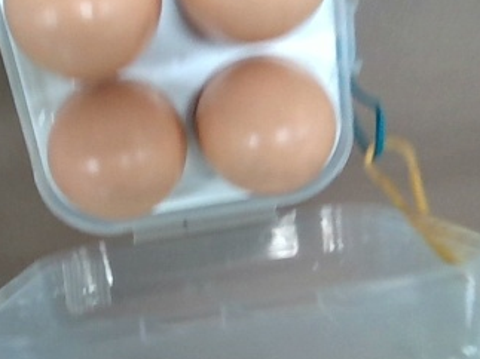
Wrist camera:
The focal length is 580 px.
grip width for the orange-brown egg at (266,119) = 39 mm
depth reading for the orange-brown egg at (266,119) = 159 mm
